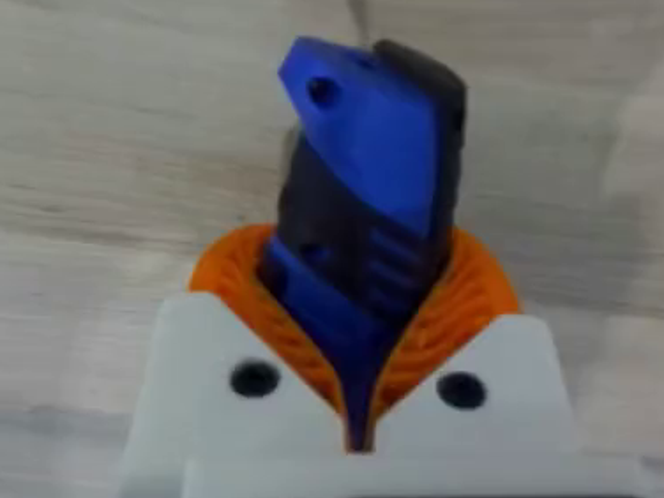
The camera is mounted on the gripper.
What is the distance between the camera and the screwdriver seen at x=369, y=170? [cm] 15.5 cm
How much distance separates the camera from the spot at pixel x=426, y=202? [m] 0.158 m
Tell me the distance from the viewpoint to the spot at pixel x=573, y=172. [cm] 24.4 cm
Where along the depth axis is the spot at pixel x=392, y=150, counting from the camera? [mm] 152 mm
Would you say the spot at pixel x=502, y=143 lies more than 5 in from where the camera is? Yes
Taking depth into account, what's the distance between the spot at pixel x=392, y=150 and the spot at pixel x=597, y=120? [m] 0.118 m
